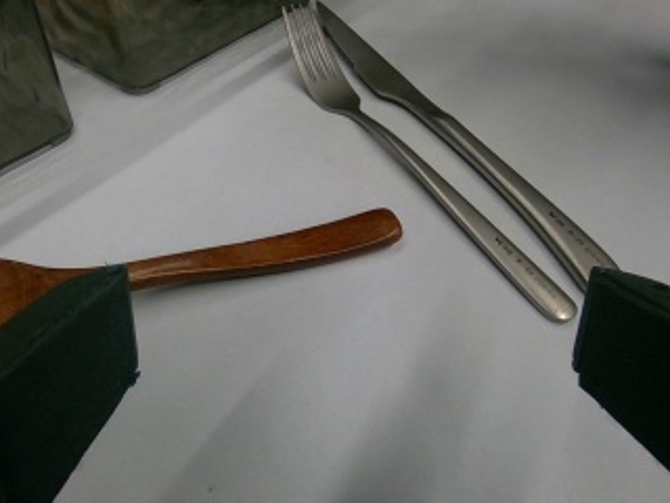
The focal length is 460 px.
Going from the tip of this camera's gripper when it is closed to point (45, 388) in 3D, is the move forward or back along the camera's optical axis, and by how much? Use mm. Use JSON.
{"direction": "back", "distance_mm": 55}

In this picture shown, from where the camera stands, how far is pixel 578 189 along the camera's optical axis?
0.701 feet

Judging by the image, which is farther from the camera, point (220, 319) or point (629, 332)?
point (220, 319)

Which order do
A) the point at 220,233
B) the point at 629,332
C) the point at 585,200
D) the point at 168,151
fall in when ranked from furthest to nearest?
1. the point at 585,200
2. the point at 168,151
3. the point at 220,233
4. the point at 629,332

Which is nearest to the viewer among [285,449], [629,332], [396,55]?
[629,332]

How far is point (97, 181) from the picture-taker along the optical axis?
17.4 centimetres

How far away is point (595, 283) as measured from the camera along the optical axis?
0.082 metres

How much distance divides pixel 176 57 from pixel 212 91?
0.022m

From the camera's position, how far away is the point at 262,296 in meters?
0.153

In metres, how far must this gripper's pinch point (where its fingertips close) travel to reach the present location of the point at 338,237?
0.053

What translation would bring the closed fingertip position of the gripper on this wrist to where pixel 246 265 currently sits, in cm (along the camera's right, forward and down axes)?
(-3.4, 3.8, -0.3)

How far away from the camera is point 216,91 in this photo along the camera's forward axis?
0.221m

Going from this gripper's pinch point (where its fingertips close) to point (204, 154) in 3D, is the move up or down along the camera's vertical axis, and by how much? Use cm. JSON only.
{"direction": "up", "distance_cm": 4.9}

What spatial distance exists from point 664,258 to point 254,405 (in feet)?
0.579

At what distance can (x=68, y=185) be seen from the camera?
17.0cm

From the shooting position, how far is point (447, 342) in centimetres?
15.3

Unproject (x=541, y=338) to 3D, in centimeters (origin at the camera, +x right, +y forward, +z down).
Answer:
(7.1, 16.0, 3.0)

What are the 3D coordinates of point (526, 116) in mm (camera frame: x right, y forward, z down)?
(101, 246, -72)

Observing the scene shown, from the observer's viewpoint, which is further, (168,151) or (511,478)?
(168,151)

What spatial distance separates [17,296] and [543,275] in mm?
177

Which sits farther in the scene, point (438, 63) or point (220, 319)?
point (438, 63)

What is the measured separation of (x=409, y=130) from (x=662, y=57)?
0.217 metres

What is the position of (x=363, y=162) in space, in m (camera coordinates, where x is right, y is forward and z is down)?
(0.012, 0.203, -0.040)

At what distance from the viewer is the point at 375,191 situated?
0.193m

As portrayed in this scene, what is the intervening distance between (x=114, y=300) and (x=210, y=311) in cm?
7.3

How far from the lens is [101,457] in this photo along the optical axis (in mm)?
115

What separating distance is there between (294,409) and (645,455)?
4.17 inches
